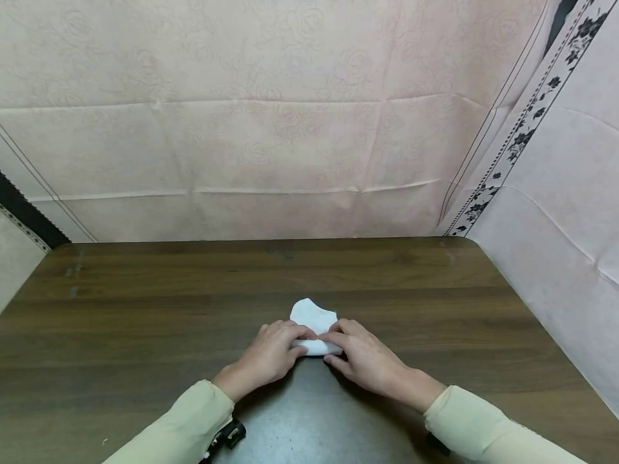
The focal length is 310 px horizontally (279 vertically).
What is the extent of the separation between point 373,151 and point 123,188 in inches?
18.82

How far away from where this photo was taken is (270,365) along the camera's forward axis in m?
0.400

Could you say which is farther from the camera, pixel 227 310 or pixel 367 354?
pixel 227 310

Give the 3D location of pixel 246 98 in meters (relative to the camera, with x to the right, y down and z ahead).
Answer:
(-0.100, -0.231, 0.472)

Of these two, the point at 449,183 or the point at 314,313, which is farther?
the point at 449,183

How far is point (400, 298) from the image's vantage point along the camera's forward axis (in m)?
0.631

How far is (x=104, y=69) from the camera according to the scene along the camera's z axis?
15.84 inches

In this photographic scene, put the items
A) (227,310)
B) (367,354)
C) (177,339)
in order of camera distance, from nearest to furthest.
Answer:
(367,354) → (177,339) → (227,310)

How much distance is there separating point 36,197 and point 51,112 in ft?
0.714

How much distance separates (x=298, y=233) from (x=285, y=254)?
2.40 inches

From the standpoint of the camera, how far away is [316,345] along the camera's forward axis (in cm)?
50.7

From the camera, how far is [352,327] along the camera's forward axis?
0.484 metres

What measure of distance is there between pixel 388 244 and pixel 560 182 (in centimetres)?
33.5

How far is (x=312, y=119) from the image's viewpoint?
49.5 centimetres

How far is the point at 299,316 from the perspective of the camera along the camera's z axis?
1.758ft

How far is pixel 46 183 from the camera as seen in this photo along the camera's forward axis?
52.5cm

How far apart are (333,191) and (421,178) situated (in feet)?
0.601

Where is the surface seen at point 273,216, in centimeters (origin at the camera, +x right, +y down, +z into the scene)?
(-7.8, -3.8, 66.2)

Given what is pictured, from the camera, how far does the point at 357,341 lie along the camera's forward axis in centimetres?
44.5

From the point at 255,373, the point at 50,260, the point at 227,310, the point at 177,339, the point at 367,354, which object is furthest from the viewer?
the point at 50,260

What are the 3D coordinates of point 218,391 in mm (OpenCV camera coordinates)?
(-109, 211, 357)

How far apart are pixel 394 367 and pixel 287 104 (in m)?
0.449

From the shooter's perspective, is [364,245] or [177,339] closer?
[177,339]
